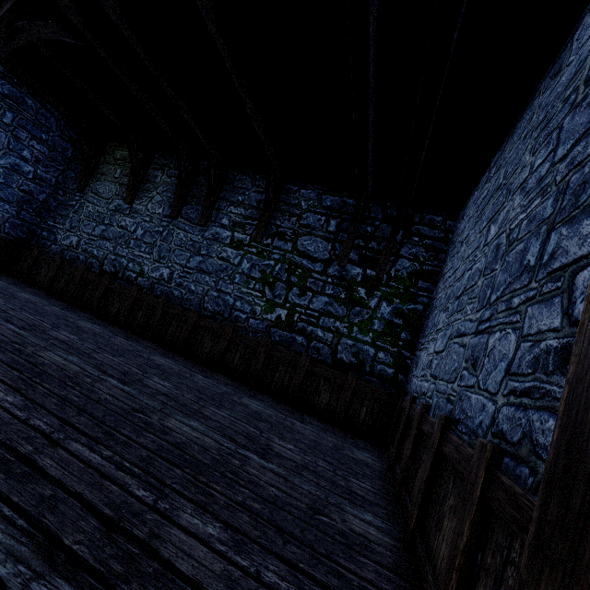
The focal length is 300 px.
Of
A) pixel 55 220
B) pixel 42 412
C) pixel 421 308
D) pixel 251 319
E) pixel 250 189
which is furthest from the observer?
pixel 55 220

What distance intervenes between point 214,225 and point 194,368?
3853mm

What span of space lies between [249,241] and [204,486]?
603cm

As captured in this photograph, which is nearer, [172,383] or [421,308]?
[172,383]

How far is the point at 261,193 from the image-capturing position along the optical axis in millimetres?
7797

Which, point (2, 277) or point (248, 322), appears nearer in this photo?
point (248, 322)

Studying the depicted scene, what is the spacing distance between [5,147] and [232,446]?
1048 centimetres

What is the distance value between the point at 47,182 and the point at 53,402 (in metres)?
9.69

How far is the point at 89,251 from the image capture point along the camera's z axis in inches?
342

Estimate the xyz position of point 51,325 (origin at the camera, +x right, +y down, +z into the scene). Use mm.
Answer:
(-4181, 530, 5059)

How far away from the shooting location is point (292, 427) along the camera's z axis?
15.0ft

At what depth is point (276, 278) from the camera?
7.14 meters

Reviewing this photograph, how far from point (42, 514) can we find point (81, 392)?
181cm

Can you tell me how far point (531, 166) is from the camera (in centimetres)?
275

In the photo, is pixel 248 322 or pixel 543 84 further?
pixel 248 322

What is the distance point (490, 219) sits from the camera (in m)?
3.57

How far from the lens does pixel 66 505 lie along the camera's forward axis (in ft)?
5.28

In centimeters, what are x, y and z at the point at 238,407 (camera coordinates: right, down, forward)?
(-87, 172, 450)

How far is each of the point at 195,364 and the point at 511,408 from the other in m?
5.89

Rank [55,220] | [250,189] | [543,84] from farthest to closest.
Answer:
[55,220]
[250,189]
[543,84]

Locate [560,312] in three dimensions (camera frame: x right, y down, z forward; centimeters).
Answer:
(138, 9, 153)

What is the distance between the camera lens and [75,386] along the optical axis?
10.2 ft

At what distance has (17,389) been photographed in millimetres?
2625
